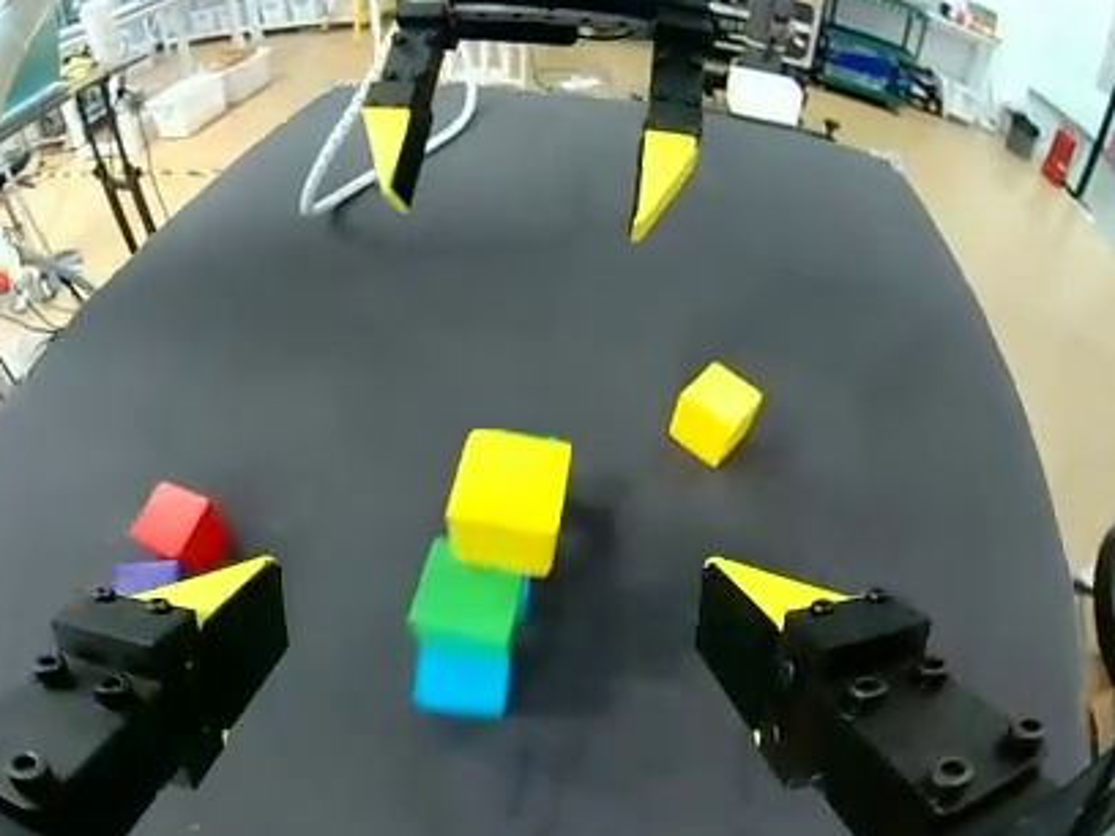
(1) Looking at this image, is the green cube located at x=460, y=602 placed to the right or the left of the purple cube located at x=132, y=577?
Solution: right
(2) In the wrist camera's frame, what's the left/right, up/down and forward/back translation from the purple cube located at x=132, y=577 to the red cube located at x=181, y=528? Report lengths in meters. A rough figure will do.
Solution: right 0.02 m, then up 0.02 m, then forward 0.02 m
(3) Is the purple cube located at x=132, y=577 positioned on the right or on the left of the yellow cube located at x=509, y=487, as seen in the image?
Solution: left
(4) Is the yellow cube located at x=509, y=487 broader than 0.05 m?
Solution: nope
